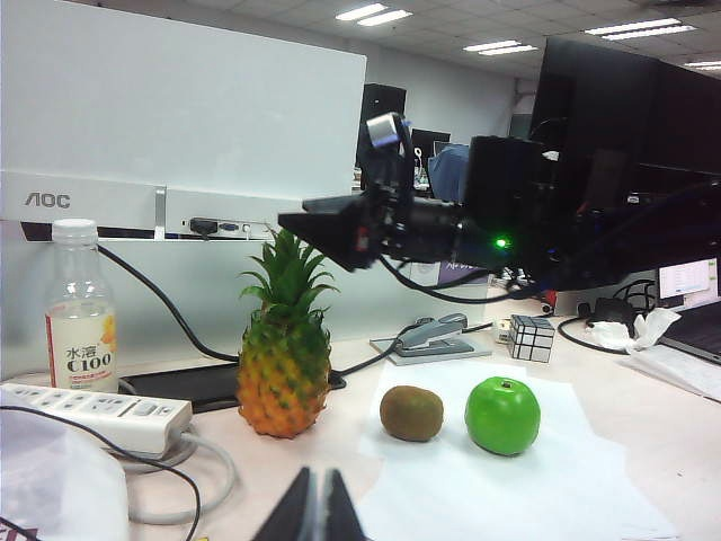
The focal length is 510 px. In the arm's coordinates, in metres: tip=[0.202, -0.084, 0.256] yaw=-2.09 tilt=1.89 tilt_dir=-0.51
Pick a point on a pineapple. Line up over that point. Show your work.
Pineapple: pixel (284, 371)
Where the gripper would land: below the picture
Offset right in the picture ≈ -0.071 m
Offset up in the picture ≈ 0.402 m
Picture right, in the arm's axes = (cos(yaw), sin(yaw)) = (cos(-2.09), sin(-2.09)) = (-0.496, -0.868)
Picture up, in the arm's axes = (-sin(yaw), cos(yaw)) = (0.868, -0.496)
Move = offset right × picture right + offset up × picture up = -0.071 × (-0.496, -0.868) + 0.402 × (0.868, -0.496) = (0.384, -0.138) m
Goal = tip + move = (0.202, -0.084) + (0.384, -0.138) = (0.586, -0.222) m
Distance to move = √(0.384² + (-0.138)²) = 0.408 m
Lined up already (within 0.02 m)? 0.408 ≥ 0.02, so no
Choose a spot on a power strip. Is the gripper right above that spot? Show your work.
Power strip: pixel (143, 425)
Where the gripper would land: below the picture
Offset right in the picture ≈ -0.187 m
Offset up in the picture ≈ 0.343 m
Picture right, in the arm's axes = (cos(yaw), sin(yaw)) = (cos(-2.09), sin(-2.09)) = (-0.496, -0.868)
Picture up, in the arm's axes = (-sin(yaw), cos(yaw)) = (0.868, -0.496)
Move = offset right × picture right + offset up × picture up = -0.187 × (-0.496, -0.868) + 0.343 × (0.868, -0.496) = (0.390, -0.008) m
Goal = tip + move = (0.202, -0.084) + (0.390, -0.008) = (0.592, -0.092) m
Distance to move = √(0.390² + (-0.008)²) = 0.390 m
Lined up (within 0.02 m)? 0.390 ≥ 0.02, so no
